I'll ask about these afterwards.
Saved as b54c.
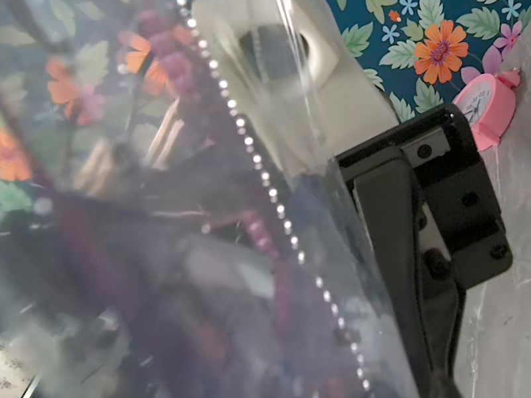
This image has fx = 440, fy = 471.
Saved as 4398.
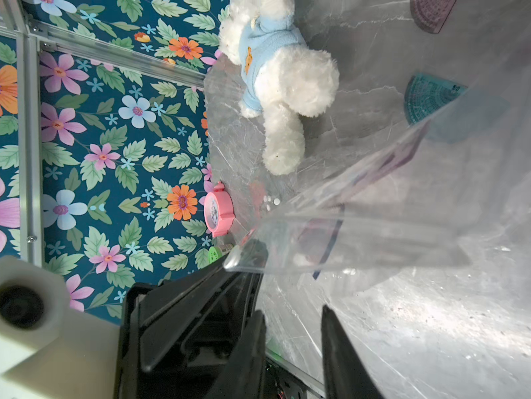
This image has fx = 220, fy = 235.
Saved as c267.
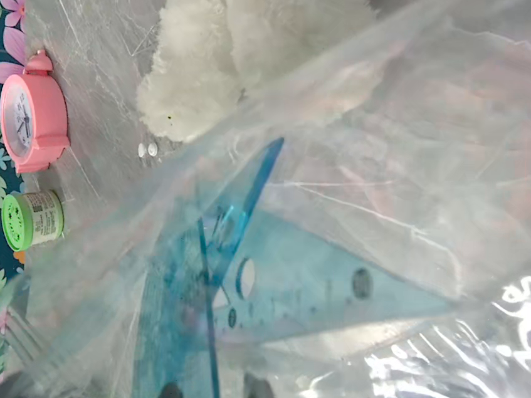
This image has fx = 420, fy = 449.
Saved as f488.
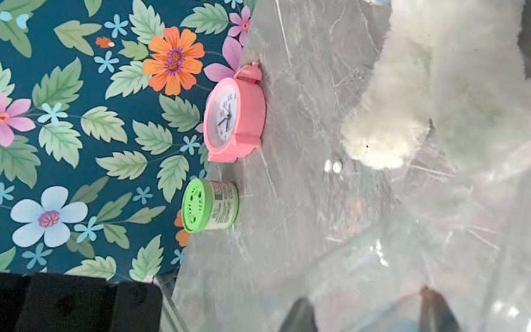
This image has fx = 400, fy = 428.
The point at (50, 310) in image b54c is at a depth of 89 mm.
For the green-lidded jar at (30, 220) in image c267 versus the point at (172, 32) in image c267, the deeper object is the green-lidded jar at (30, 220) in image c267.
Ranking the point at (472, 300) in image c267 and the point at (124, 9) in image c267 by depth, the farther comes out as the point at (124, 9) in image c267.
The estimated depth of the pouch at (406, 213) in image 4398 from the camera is 260 mm.
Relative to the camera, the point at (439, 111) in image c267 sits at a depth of 250 mm.
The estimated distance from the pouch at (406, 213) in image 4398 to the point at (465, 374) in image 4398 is 167 mm.
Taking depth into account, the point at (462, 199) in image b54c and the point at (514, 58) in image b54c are 572 mm apart.
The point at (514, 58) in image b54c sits 607 mm from the camera.
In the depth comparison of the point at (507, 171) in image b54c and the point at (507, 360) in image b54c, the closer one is the point at (507, 360) in image b54c.
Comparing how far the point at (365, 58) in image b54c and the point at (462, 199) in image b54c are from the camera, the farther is the point at (365, 58) in image b54c.
